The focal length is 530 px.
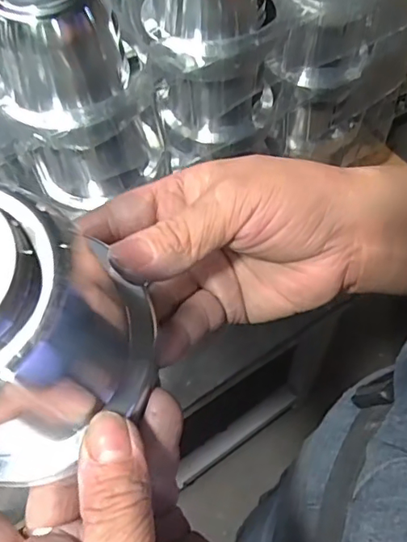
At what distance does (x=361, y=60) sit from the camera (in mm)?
411

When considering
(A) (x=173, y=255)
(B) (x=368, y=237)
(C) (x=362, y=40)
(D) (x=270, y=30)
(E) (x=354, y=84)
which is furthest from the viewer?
(E) (x=354, y=84)

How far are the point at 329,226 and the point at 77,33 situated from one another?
0.610 feet

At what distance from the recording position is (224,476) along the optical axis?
116.7 cm

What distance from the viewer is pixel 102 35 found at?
314 mm

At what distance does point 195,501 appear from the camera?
1.149 metres

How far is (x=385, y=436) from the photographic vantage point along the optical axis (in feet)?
0.815

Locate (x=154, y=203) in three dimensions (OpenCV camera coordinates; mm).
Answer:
(-21, -29, 230)

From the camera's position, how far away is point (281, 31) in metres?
0.336

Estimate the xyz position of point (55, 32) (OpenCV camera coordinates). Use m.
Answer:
(-0.079, -0.128, 0.290)

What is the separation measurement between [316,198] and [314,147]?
1.087 ft

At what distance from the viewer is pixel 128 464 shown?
6.69 inches

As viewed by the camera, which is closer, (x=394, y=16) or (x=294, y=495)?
(x=294, y=495)

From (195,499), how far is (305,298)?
104.4 centimetres

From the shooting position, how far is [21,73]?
30.4 cm

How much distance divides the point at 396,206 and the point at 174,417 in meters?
0.127

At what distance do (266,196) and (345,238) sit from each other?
0.134 ft

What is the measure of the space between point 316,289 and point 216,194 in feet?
0.196

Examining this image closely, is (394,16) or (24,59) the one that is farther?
(394,16)

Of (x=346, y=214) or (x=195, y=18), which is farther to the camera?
(x=195, y=18)

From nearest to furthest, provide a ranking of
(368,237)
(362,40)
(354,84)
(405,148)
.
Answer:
(368,237), (362,40), (354,84), (405,148)

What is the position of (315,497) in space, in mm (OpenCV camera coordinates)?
(61, 123, 286)

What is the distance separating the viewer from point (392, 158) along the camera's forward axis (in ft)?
1.971
